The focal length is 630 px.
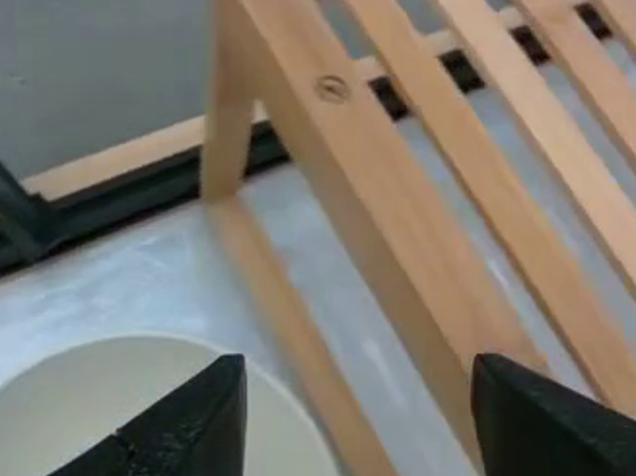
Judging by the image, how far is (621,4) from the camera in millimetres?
213

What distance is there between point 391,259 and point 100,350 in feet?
0.44

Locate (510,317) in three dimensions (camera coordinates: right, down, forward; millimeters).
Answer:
(50, 21, 163)

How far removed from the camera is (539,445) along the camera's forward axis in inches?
3.19

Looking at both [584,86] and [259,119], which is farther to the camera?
[259,119]

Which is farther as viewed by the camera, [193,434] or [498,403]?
[498,403]

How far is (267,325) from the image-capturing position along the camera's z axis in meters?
0.34

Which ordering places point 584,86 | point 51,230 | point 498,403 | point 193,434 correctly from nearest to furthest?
point 193,434 < point 498,403 < point 584,86 < point 51,230

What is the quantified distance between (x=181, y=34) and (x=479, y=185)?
121.8cm

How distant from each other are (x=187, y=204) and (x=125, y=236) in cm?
3.8

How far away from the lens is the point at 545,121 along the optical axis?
189mm

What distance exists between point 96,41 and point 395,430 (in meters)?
1.15

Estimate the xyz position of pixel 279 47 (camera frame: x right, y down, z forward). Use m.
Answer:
(-0.011, -0.054, 0.184)

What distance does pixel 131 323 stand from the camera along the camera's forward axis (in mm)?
320

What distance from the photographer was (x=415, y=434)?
33.6 cm

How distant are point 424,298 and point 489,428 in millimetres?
66

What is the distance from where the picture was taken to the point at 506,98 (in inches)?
7.47

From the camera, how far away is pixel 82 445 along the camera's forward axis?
0.878ft

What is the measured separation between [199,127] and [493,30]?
0.21m

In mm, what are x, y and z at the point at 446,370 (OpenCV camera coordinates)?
(34, 35, 167)

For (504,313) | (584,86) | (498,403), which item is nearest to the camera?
(498,403)

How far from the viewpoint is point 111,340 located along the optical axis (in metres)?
0.24

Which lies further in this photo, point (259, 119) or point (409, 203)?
point (259, 119)
